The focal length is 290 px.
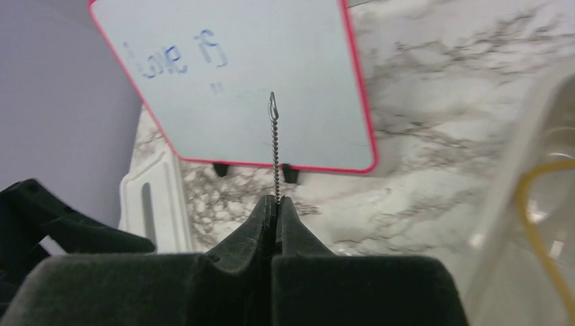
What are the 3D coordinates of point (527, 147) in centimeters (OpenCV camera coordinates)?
(15.7, -1.2, 19.1)

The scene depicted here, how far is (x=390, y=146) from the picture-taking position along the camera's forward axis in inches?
15.28

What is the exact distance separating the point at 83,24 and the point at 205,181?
510 millimetres

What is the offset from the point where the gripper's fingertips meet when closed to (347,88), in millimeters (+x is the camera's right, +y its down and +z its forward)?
(66, -99, 159)

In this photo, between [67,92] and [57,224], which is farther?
[67,92]

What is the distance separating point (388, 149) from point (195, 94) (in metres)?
0.292

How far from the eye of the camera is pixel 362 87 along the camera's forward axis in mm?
299

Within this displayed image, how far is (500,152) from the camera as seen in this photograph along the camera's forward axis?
1.047 ft

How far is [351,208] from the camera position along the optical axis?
1.318ft

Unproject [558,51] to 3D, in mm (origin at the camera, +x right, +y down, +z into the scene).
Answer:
(284, -119, 308)

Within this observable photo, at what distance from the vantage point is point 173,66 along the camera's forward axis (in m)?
0.431

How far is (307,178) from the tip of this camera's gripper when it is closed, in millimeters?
301

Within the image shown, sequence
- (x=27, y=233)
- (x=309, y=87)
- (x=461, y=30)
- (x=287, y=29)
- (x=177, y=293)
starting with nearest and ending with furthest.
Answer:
(x=177, y=293)
(x=27, y=233)
(x=287, y=29)
(x=309, y=87)
(x=461, y=30)

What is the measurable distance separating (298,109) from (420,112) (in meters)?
0.158

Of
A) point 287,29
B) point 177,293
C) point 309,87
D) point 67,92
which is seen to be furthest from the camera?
point 67,92

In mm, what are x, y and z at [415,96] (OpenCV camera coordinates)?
(164, -88, 381)

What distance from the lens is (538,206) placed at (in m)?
0.291

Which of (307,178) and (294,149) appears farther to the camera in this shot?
(307,178)

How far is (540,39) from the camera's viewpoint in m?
0.319

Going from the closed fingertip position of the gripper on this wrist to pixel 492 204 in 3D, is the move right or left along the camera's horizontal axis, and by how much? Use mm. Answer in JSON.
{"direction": "right", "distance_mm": 143}

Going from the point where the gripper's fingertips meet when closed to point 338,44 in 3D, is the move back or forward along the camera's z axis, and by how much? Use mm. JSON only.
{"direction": "forward", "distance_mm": 135}

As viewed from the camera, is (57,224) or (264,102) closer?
(57,224)

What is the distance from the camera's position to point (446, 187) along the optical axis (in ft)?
1.124

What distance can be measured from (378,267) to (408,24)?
1.481 ft

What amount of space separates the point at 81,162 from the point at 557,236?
2.845 feet

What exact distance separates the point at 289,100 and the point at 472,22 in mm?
247

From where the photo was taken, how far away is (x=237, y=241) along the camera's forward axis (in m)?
0.087
